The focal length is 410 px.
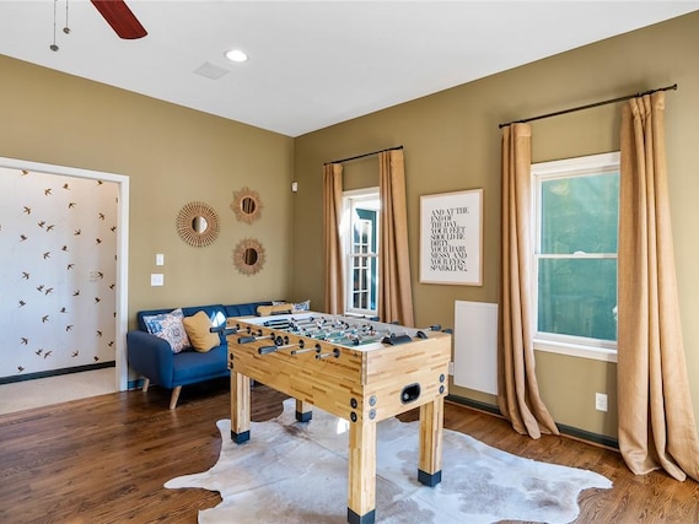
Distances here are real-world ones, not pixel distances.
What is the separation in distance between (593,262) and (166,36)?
363 cm

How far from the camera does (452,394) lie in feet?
12.6

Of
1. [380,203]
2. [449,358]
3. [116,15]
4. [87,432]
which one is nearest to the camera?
[116,15]

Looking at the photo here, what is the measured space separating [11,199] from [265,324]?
11.6 ft

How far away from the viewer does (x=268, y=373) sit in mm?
2630

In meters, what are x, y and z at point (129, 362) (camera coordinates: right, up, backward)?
(-2.16, -0.99, -3.98)

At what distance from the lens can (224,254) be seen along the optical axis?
4.82m

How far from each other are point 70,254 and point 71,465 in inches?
117

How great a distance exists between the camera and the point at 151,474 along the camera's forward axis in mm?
2496

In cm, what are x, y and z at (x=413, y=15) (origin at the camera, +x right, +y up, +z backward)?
(43, 165, -271)

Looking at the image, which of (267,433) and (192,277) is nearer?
(267,433)

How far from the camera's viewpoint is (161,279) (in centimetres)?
432

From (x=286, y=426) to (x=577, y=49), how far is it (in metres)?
3.70

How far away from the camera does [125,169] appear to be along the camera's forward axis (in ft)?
13.3

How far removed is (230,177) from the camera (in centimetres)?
488

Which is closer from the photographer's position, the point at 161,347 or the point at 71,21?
the point at 71,21

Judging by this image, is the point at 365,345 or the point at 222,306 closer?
the point at 365,345

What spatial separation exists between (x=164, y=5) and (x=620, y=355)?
3.80m

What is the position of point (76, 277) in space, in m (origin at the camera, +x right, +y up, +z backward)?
(-3.23, -0.19, -4.80)

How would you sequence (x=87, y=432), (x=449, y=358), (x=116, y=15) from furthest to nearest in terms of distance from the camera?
(x=87, y=432) → (x=449, y=358) → (x=116, y=15)

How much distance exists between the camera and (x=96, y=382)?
4367 mm

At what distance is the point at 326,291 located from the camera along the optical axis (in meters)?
4.92

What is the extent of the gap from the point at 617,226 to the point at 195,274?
13.3 feet
